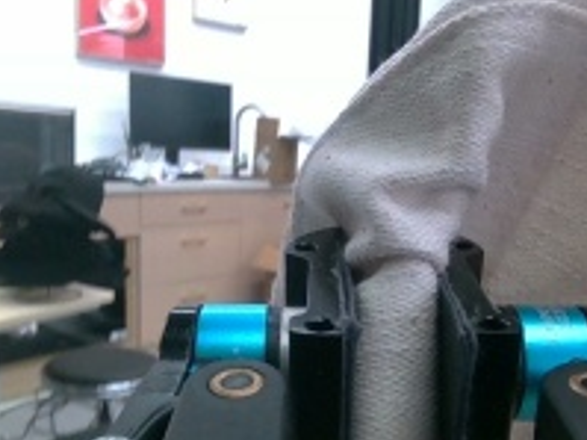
In this picture, how far from the camera is pixel (19, 403)?
Answer: 251 centimetres
What is the Euclidean distance between pixel (19, 403) and pixel (166, 31)?
Answer: 198 centimetres
Checking: how far is pixel (119, 45) from pixel (585, 406)?
Answer: 342 centimetres
